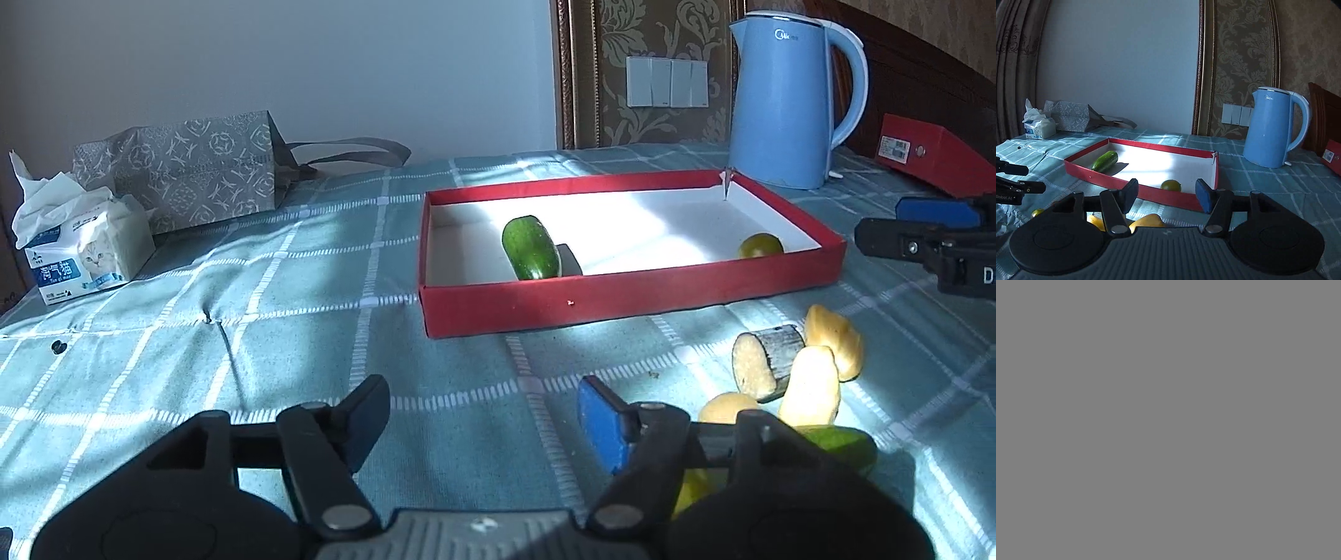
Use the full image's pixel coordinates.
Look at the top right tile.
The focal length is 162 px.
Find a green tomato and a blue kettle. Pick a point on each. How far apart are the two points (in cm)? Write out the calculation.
Green tomato: at (1171, 185), depth ≈ 26.2 cm
Blue kettle: at (1274, 127), depth ≈ 38.4 cm
Difference across the image ≈ 32.0 cm
Depth difference = 38.4 − 26.2 = 12.2 cm
Distance = √(difference across the image² + depth difference²) = √(32.0² + 12.2²) = 34.2 cm
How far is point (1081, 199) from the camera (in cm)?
7.7
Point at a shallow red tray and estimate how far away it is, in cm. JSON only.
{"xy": [1148, 192], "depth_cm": 25.2}
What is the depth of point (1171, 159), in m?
0.415
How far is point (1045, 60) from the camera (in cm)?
86.6
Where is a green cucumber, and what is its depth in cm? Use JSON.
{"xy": [1105, 161], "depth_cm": 33.0}
